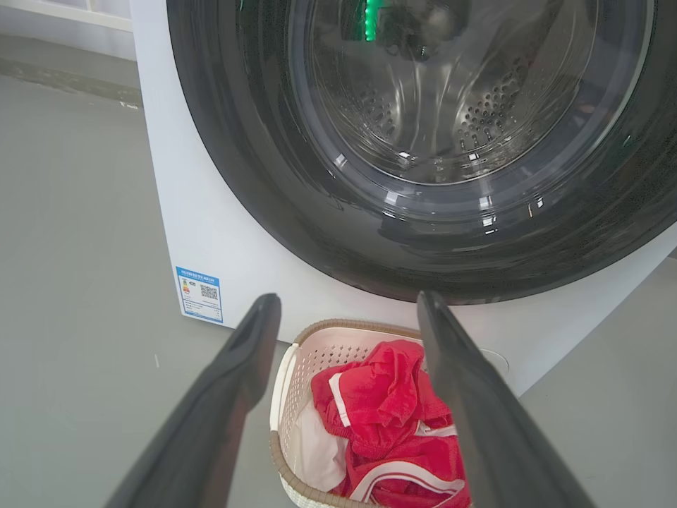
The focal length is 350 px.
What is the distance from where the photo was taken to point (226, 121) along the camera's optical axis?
1.082 feet

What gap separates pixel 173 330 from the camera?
1.903ft

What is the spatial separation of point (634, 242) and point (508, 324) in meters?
0.186

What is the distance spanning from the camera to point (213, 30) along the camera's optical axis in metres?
0.286

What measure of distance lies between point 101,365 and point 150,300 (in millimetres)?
131

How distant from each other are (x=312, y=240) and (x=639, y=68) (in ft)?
1.076

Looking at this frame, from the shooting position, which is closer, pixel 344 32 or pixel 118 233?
pixel 344 32

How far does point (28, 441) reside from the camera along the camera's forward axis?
0.425m

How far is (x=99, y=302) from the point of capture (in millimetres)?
592

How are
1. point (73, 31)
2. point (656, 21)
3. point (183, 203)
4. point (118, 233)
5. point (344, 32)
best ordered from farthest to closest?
point (73, 31), point (118, 233), point (183, 203), point (344, 32), point (656, 21)

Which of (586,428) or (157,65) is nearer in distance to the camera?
(157,65)

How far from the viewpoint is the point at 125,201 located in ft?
2.576

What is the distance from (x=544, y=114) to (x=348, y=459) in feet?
1.435

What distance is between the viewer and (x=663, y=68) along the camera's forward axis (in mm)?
238

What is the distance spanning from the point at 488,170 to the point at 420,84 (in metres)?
0.114

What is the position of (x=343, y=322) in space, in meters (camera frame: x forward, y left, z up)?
(0.489, -0.007, -0.095)

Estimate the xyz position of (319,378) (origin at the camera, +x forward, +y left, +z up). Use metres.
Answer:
(0.488, 0.028, -0.173)

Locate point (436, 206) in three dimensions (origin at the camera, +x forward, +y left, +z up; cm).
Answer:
(38.5, -10.9, 5.4)

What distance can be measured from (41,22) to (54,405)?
1.279m

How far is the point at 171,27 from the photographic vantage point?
0.949 feet

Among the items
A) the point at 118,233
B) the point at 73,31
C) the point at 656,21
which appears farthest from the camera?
the point at 73,31

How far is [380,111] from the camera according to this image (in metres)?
0.355

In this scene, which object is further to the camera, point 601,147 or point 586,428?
point 586,428
